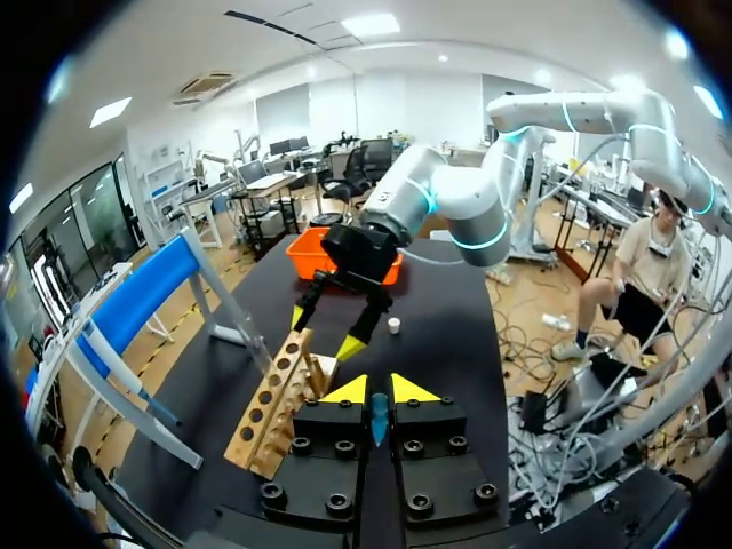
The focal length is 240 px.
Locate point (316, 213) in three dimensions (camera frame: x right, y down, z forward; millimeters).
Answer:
(-877, -1037, 3253)

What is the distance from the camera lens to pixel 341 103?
4.06 metres

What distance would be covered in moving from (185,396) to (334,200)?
3588 mm

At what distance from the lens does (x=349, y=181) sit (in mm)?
2265

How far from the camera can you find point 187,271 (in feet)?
1.02

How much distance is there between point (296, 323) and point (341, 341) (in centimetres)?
14.2

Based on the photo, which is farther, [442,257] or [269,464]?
[442,257]

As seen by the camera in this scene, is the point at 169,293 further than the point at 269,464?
Yes

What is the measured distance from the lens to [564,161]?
3564mm

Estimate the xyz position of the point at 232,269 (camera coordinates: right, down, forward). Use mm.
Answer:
(-1536, -183, 2236)

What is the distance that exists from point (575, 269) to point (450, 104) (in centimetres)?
393.3

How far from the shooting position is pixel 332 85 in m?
3.80

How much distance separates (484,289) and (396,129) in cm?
486.3

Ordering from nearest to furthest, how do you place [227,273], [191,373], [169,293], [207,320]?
1. [169,293]
2. [191,373]
3. [207,320]
4. [227,273]

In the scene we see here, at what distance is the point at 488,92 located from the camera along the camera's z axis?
3303 millimetres

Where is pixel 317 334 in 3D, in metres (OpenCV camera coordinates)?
(-0.126, 0.099, 0.484)

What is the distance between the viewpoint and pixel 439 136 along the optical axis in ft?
13.56

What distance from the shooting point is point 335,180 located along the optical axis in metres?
2.27

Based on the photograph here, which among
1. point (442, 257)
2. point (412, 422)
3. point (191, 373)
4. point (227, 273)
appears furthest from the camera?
point (227, 273)

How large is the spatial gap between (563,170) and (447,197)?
5.07 metres

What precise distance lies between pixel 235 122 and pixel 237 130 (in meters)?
3.08

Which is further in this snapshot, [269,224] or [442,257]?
[269,224]

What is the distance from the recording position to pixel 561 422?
28.43 inches
